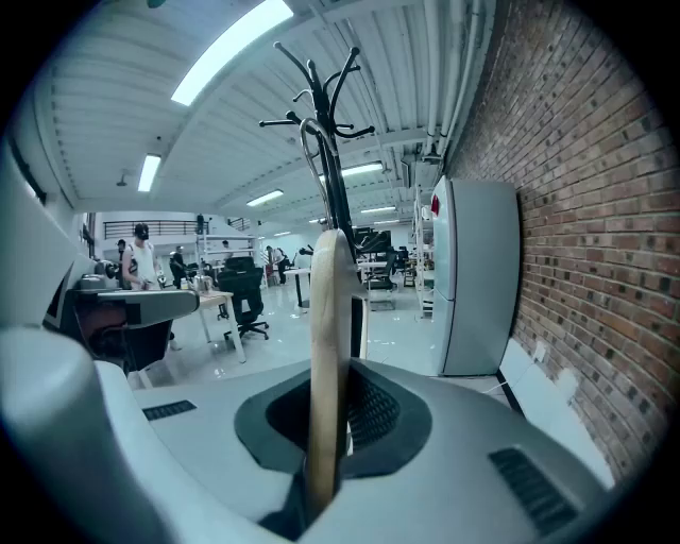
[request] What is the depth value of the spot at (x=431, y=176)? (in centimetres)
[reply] 286.4 cm
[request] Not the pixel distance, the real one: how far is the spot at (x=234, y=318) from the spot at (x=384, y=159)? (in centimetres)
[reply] 357.1 cm
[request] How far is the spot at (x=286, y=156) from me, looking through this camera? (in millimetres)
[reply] 2410 mm
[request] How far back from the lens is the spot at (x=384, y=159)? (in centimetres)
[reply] 274.7 cm
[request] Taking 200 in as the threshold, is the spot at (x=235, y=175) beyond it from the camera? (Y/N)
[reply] N
